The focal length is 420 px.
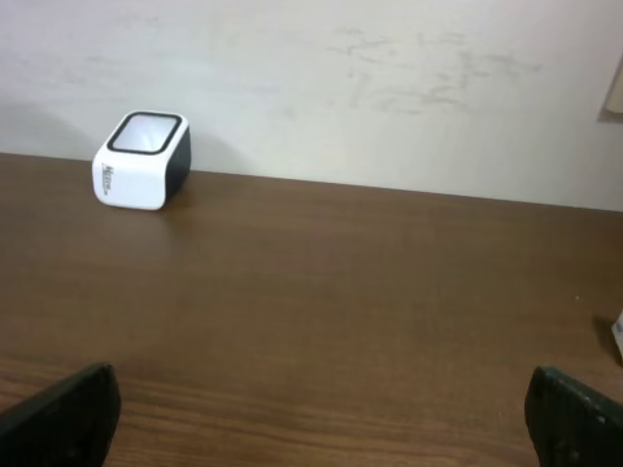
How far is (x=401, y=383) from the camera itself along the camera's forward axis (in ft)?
1.021

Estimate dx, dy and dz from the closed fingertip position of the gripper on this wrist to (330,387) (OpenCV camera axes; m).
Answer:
(0.012, 0.077, 0.209)

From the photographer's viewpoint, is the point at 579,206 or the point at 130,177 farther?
the point at 579,206

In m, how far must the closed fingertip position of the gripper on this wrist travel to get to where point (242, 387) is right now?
0.224

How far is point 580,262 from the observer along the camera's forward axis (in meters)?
0.476

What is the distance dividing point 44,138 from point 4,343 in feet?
1.379

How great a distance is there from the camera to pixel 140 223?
0.492 metres

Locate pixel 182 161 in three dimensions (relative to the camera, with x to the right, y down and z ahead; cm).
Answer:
(-17.1, -9.6, 56.2)

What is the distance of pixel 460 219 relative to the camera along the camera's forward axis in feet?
1.805

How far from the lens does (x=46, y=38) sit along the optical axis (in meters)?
0.563

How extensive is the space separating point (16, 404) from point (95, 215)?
10.48 inches

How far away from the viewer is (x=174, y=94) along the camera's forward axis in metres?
0.585

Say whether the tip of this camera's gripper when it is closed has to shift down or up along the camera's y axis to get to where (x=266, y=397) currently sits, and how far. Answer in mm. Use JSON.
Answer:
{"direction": "down", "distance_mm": 80}

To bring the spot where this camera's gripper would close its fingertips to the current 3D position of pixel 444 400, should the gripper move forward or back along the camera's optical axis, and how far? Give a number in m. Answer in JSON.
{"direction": "forward", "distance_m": 0.204}

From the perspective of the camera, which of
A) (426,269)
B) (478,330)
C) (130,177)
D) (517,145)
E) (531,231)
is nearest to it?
(478,330)

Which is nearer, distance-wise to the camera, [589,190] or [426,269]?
[426,269]

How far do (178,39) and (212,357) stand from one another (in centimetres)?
42.6

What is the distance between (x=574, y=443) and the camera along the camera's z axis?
0.077 meters

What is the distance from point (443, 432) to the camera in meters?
0.276

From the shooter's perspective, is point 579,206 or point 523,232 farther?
point 579,206

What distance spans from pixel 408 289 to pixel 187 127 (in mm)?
354

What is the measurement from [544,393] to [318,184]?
1.798ft

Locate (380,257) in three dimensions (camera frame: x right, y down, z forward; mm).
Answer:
(76, 26, 461)

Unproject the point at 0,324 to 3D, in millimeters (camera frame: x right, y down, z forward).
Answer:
(-248, 73, 338)

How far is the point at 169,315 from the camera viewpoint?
360mm

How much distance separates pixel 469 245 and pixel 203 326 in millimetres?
317

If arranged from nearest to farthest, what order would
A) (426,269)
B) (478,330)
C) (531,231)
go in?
(478,330) < (426,269) < (531,231)
